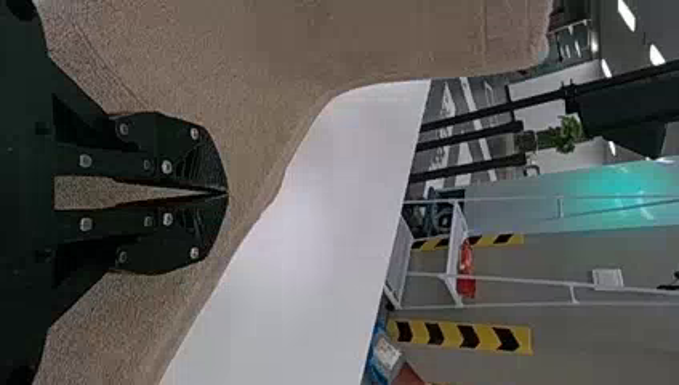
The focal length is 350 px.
Need depth of the spot at pixel (135,339) from the camera. Report lengths in m. Just the number.
0.2
Does the spot at pixel (543,334) lie beyond 0.7 meters of the camera? Write 1 for yes and 0 for no.
1
Say the depth of the spot at pixel (479,271). Report lengths in m. Just the number.
2.1
Which is closer to the camera if you compare the spot at pixel (588,246) and the spot at pixel (207,307)?
spot at pixel (207,307)
Which has the lower depth value, the spot at pixel (63,345) or the spot at pixel (562,360)?
spot at pixel (63,345)
Give me the direct distance from the spot at pixel (135,339) to the spot at pixel (543,334). Report lengths in m. Just the number.
2.0
dist the spot at pixel (207,307) to the spot at pixel (562,360), in m? Just the number.
2.0
